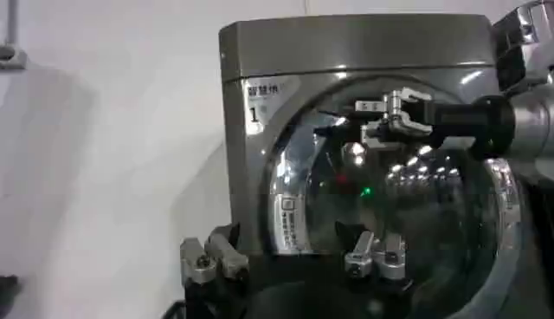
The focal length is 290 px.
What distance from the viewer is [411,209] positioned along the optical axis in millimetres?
605

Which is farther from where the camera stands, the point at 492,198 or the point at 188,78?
the point at 188,78

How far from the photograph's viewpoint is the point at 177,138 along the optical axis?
4.494ft

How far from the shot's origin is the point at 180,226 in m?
1.316

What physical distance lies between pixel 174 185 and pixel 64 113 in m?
0.612

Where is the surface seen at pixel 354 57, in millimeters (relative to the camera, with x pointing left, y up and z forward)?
(-173, 238, 644)

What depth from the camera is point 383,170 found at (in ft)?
1.995

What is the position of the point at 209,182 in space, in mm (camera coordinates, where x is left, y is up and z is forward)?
(322, -91, 1360)

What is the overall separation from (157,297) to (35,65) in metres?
1.218

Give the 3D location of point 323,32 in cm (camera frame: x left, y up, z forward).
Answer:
(-10.3, 29.6, 64.7)

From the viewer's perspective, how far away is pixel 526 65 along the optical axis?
70.0cm

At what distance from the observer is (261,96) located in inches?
24.08

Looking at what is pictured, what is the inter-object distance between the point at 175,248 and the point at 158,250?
0.238ft

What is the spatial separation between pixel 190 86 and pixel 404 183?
1147 mm

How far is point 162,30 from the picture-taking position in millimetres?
1425

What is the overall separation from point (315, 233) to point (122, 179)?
3.547 feet

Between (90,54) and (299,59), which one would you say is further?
(90,54)

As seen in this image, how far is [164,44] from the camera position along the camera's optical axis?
1.418 meters

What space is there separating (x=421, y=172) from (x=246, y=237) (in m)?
0.396

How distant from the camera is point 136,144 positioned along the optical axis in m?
1.341
